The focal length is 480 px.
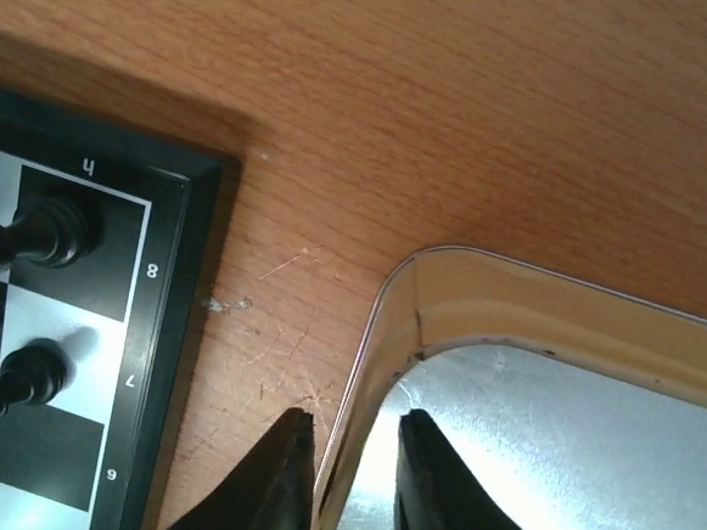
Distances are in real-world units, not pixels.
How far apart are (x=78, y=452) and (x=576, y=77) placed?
163mm

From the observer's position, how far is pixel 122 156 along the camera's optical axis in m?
0.11

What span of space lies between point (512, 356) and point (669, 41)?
8.2 cm

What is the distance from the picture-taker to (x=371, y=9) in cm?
11.0

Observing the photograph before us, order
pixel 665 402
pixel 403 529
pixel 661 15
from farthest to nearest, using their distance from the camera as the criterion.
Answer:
pixel 665 402, pixel 661 15, pixel 403 529

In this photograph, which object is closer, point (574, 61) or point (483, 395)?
point (574, 61)

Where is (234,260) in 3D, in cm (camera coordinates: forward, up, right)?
(13.0, 0.1, -3.2)

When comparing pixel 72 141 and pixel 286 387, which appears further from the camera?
pixel 286 387

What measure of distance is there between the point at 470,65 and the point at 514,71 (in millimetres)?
10

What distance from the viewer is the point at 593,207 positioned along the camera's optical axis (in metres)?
0.12

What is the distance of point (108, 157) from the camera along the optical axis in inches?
4.31

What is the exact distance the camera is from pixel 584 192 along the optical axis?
0.12 meters

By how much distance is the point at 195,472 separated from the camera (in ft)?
0.49

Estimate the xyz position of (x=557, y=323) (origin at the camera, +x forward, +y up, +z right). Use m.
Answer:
(0.095, -0.012, 0.041)

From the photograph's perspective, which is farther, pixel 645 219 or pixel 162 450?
pixel 162 450

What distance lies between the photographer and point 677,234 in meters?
0.12

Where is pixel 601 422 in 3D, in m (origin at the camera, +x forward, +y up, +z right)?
(0.129, -0.043, 0.068)

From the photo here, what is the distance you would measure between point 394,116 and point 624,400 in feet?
0.32

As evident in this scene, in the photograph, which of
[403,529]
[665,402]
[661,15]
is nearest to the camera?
[403,529]

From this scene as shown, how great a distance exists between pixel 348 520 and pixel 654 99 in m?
0.14

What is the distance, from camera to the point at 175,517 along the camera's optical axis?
0.16 metres

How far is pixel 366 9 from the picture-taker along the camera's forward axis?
110 millimetres

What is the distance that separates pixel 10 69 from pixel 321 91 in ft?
0.27
